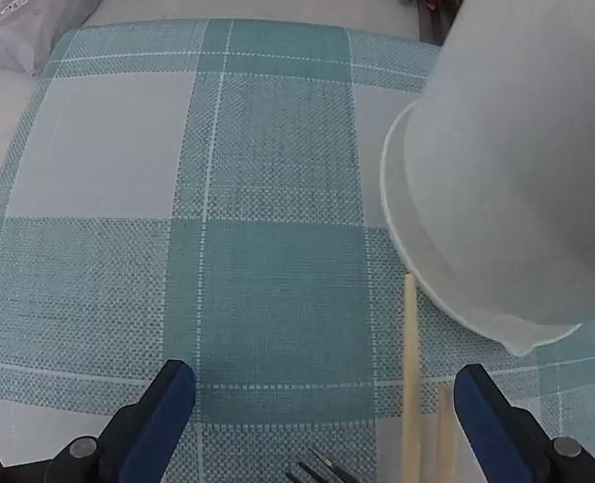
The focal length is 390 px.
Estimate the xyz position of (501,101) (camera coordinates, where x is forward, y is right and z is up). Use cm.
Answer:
(7.1, 4.3, 3.1)

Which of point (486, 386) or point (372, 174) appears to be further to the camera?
point (372, 174)

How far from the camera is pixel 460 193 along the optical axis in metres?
0.097

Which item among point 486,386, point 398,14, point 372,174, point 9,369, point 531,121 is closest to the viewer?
point 531,121

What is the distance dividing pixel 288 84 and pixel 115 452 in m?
0.156

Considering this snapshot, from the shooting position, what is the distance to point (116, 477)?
0.060 meters

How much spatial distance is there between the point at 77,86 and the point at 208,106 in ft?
0.224

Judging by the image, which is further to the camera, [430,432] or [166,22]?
[166,22]

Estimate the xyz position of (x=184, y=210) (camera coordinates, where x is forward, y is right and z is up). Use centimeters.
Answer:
(13.9, -4.2, 1.2)

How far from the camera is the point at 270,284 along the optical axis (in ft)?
0.438

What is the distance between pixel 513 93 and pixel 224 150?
0.110 meters

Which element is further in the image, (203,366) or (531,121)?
(203,366)

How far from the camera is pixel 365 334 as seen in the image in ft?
0.431

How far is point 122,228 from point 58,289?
0.033 m

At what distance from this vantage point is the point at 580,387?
132mm

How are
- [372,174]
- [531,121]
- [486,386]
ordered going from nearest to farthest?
[531,121] < [486,386] < [372,174]

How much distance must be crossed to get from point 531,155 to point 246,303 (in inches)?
3.86

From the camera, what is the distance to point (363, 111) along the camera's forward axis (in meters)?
0.166

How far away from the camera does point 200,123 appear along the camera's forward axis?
0.153 m

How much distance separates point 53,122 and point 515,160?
17.5 centimetres

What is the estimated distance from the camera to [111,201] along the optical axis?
136mm

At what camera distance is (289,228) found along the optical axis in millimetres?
142

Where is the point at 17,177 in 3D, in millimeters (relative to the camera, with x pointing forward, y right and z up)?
(133, -120, 29)
